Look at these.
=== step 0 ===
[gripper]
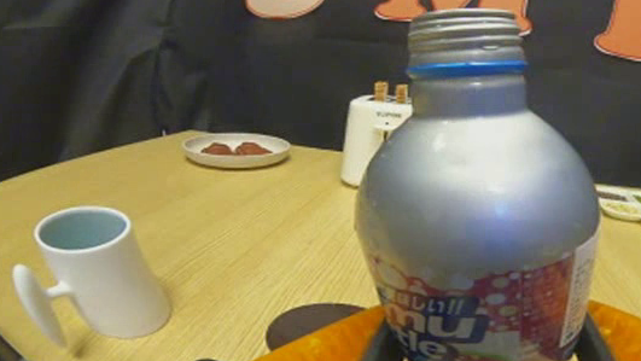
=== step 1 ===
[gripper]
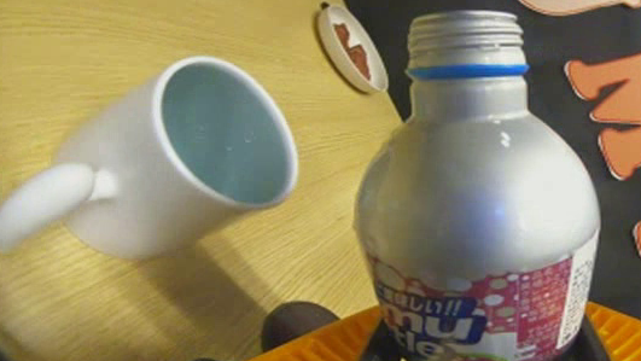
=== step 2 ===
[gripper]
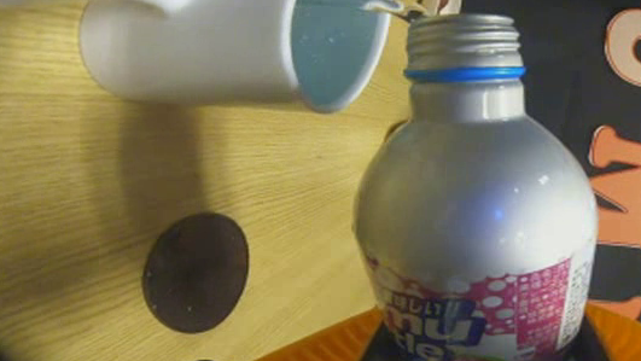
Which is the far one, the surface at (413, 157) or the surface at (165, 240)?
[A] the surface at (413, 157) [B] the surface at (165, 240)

[B] the surface at (165, 240)

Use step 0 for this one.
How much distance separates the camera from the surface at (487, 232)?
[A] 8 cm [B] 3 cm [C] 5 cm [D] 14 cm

[A] 8 cm

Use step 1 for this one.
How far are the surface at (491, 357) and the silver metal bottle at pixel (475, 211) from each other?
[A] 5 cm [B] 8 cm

[A] 5 cm

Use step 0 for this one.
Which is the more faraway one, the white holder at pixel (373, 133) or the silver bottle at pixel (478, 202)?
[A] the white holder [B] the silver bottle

[A] the white holder

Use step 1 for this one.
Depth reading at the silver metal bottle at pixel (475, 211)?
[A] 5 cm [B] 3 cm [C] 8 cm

[C] 8 cm

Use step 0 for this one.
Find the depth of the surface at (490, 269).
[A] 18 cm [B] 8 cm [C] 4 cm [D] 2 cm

[B] 8 cm

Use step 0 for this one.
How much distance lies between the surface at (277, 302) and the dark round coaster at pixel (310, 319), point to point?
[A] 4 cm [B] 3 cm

[A] 4 cm

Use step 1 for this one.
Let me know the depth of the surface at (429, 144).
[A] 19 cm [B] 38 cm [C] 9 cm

[C] 9 cm

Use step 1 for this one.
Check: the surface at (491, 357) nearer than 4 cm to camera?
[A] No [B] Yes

[A] No

